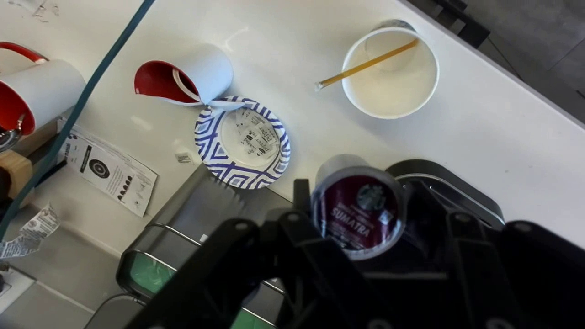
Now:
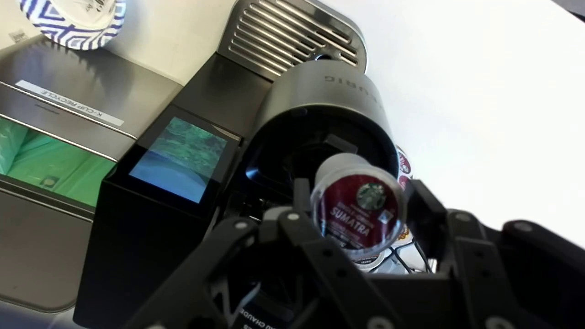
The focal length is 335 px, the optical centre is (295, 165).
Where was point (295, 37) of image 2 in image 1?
hidden
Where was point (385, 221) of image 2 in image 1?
moved
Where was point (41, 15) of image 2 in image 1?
[212, 156]
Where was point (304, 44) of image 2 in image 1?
hidden
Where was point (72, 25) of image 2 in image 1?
[233, 163]
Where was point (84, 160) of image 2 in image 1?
hidden
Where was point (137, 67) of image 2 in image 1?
[277, 197]
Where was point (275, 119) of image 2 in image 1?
out of view
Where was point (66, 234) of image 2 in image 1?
out of view
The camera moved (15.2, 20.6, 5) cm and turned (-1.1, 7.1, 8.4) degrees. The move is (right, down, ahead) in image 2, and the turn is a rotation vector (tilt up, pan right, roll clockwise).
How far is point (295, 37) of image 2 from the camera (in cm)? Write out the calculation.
In image 1: hidden, so can't triangulate
Estimated depth: about 45.4 cm
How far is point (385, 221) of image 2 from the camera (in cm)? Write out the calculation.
In image 1: it moved, so can't triangulate
Estimated depth: about 16.2 cm
